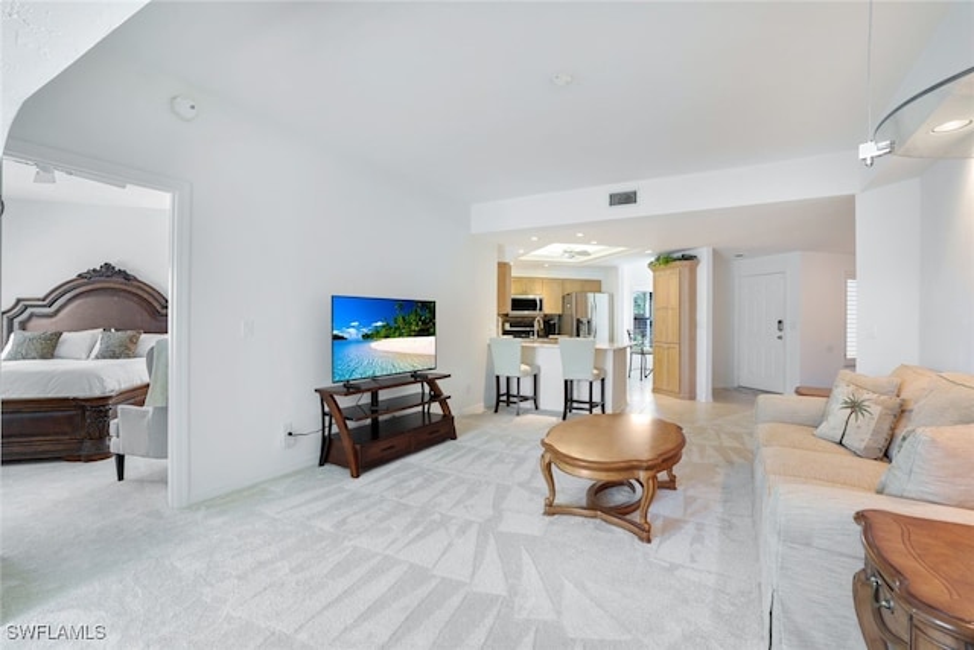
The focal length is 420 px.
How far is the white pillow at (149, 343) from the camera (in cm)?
493.8
